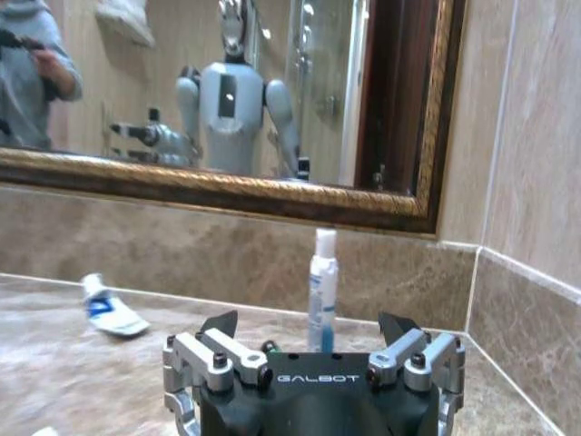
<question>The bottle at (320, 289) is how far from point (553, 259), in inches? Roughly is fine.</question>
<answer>12 in</answer>
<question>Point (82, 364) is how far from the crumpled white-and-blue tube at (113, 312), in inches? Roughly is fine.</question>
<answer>4 in</answer>
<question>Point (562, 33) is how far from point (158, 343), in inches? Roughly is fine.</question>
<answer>25 in</answer>
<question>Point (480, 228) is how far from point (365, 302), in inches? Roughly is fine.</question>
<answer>9 in</answer>
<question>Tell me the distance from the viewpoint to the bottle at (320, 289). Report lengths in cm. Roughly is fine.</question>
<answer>40 cm</answer>
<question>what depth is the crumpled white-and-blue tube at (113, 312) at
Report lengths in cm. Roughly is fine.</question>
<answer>47 cm</answer>
